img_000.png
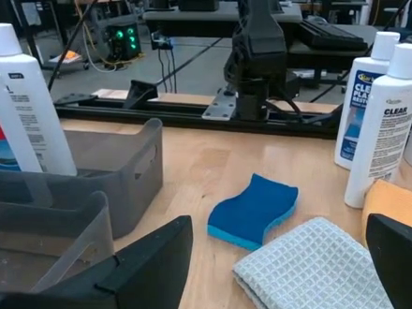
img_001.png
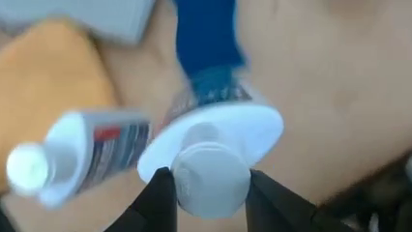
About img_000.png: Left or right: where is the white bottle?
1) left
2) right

2) right

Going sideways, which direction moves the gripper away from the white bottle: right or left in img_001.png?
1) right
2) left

1) right

